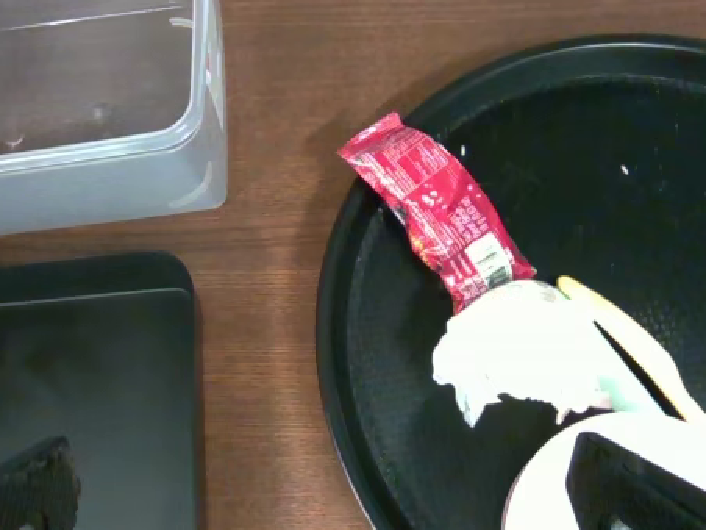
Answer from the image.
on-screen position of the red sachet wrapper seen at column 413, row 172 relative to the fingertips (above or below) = above
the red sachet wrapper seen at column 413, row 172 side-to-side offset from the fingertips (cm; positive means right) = 4.7
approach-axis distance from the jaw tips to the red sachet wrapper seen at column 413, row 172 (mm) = 203
